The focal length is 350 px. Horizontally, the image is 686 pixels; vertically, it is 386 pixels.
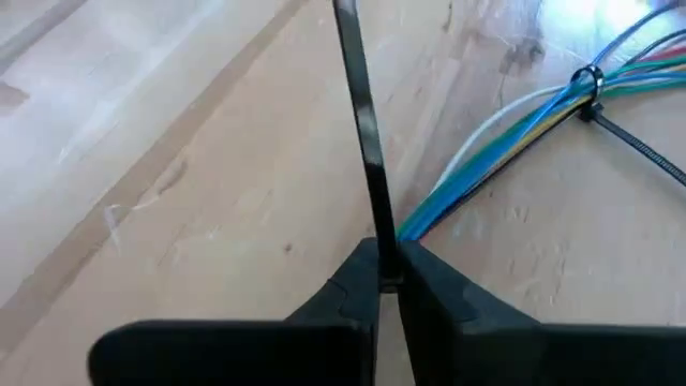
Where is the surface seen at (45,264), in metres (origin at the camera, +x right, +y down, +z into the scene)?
(-0.117, 0.026, 0.133)

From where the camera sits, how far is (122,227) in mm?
140

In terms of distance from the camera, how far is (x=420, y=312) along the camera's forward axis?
0.072m

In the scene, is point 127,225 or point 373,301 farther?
point 127,225

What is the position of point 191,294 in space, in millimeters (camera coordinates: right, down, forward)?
(-57, 36, 128)

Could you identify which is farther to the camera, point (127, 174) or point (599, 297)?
point (127, 174)

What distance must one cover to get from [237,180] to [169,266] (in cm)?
4.3

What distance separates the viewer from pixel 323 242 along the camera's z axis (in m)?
0.135

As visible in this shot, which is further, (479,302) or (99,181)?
(99,181)

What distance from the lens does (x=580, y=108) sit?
159 mm

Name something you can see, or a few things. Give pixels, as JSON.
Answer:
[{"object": "cables", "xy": [504, 133]}, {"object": "black zip tie", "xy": [586, 86]}]

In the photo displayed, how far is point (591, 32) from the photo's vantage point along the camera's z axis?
183 mm

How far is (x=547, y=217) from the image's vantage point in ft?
0.453

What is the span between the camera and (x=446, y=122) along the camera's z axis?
0.159m

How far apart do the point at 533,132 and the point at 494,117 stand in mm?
19

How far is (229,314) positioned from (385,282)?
64 mm

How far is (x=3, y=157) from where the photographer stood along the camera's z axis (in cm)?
15.5

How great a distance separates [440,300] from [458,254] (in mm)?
71
